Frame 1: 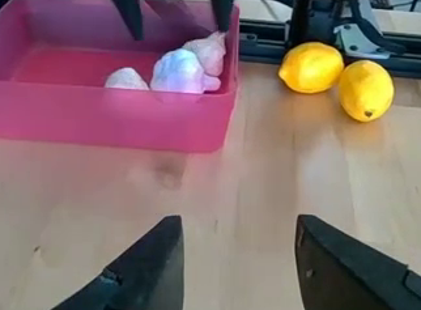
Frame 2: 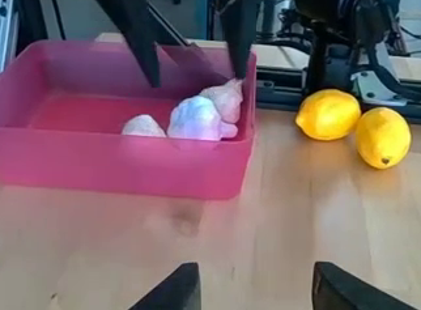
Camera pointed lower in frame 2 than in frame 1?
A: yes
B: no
B
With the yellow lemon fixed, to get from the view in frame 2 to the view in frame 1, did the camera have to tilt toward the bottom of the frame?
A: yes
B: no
A
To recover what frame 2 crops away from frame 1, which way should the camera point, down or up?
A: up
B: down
B
